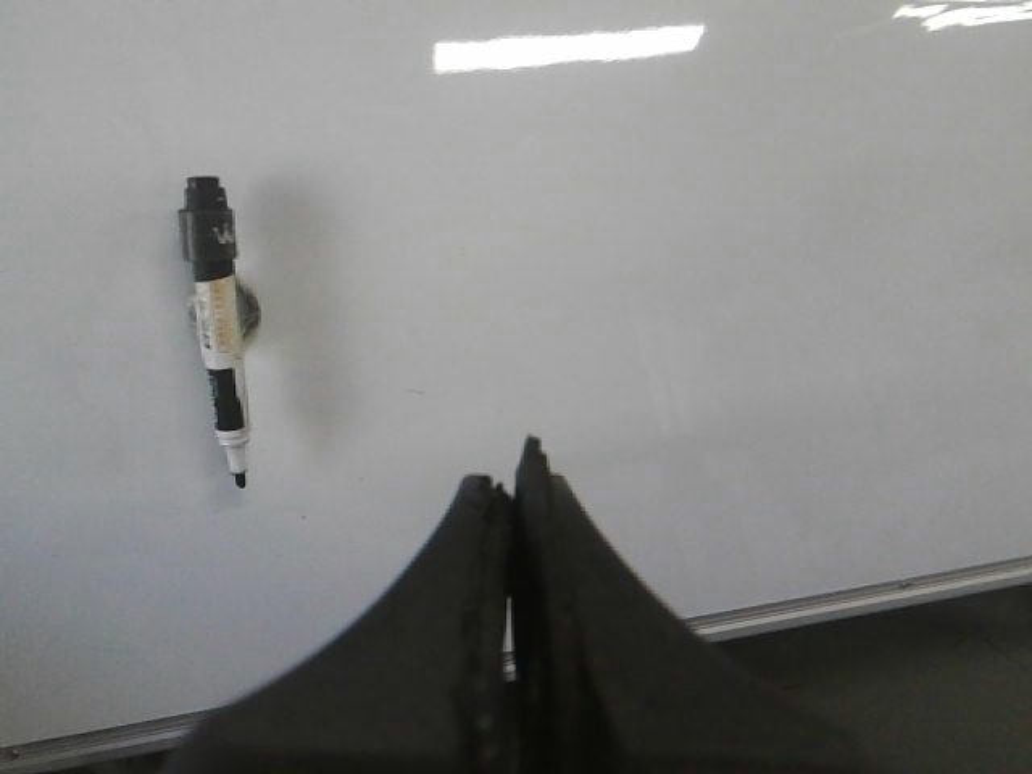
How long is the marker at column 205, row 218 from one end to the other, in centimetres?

Maybe 14 cm.

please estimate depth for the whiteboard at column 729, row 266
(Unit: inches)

Depth: 15 in.

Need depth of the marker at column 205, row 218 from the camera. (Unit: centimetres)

It's about 32 cm away.

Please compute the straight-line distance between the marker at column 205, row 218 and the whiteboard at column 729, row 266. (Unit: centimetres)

The distance is about 24 cm.

